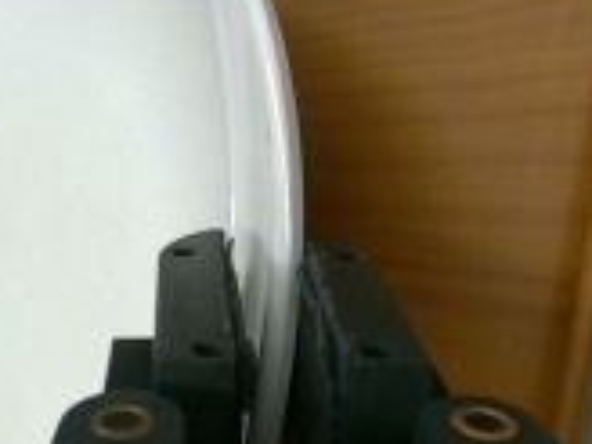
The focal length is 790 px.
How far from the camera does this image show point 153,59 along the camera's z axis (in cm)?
16.6

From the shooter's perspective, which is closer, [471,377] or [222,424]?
[222,424]

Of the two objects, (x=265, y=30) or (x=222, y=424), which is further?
(x=265, y=30)

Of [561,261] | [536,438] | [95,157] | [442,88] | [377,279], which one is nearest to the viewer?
[536,438]

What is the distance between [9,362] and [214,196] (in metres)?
0.071

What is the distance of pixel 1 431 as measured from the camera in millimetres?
168

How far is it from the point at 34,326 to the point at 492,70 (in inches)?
4.31

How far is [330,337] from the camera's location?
0.268ft

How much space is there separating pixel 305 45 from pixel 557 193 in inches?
2.42

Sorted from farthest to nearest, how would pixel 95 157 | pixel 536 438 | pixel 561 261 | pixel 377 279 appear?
1. pixel 95 157
2. pixel 561 261
3. pixel 377 279
4. pixel 536 438

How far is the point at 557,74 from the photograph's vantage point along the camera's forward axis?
0.126 metres

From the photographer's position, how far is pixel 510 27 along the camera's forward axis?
13.4 centimetres

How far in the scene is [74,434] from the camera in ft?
0.214

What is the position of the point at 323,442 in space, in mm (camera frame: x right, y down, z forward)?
(3, 22, 78)

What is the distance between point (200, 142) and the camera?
14.8 centimetres

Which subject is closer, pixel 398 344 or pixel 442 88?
pixel 398 344

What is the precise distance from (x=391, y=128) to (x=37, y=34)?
10.0 cm

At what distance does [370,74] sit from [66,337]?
8.3cm

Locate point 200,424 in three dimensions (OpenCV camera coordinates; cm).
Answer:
(-0.9, 2.0, 7.5)

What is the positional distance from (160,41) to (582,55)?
0.267 ft

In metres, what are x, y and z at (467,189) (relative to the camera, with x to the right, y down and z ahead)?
(0.026, -0.005, 0.128)

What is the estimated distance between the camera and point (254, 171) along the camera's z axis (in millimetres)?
99

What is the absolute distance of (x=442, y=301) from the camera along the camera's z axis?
125 millimetres
